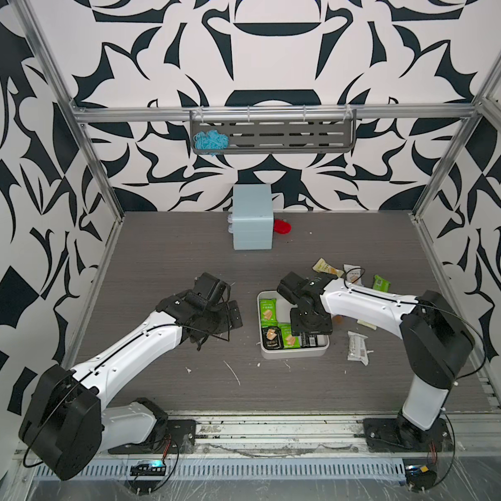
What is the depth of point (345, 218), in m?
1.221
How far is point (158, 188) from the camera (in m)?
1.169
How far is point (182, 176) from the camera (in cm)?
114.1
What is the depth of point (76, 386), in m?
0.423
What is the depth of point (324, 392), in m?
0.819
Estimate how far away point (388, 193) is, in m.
1.202
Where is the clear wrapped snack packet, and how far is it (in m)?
(358, 352), 0.871 m
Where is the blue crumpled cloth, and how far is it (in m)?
(213, 141), 0.924 m
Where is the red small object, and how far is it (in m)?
(281, 227), 1.175 m
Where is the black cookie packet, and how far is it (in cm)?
(272, 340), 87.3 cm
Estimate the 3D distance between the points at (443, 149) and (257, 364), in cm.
91.7
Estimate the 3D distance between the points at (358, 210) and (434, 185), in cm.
27.1
